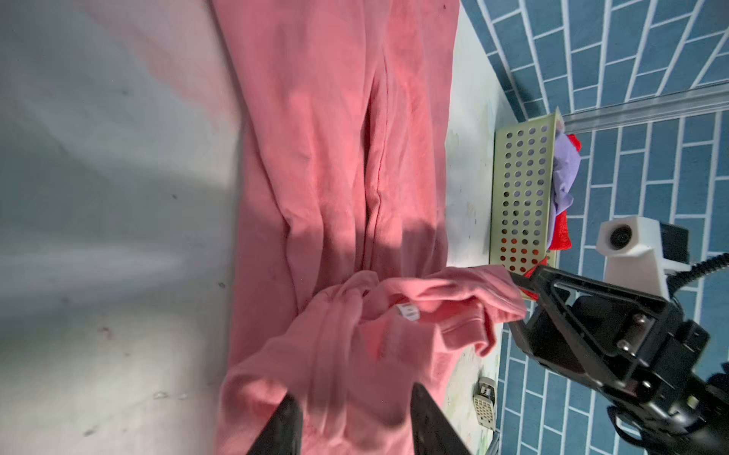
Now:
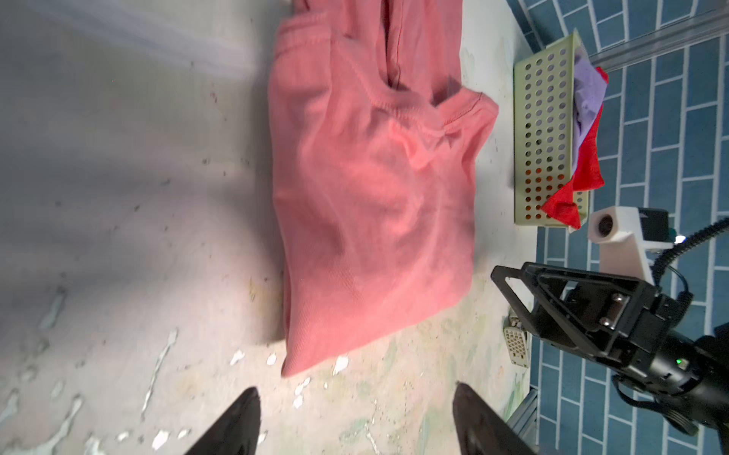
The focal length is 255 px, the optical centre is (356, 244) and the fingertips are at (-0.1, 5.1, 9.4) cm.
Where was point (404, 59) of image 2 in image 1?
[386, 184]
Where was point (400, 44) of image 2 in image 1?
[382, 169]
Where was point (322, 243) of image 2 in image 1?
out of view
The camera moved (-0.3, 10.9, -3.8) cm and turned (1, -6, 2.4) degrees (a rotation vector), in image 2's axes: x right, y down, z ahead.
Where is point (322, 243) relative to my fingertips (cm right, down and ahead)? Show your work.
Match in image 1: out of view, so can't triangulate
Depth ~ 14.6 cm
Right of the camera = (x - centre x) * depth / focal length = (322 - 356) * 14.6 / 255 = -1.9 cm
Down from the camera = (y - centre y) * depth / focal length = (243 - 244) * 14.6 / 255 = -0.1 cm
From the fingertips = (right, down, depth) - fingertips = (-1.9, -0.1, 14.6) - (-0.1, 5.1, 9.4) = (-1.8, -5.2, 5.2) cm
Would the fingertips close on that exact spot? no
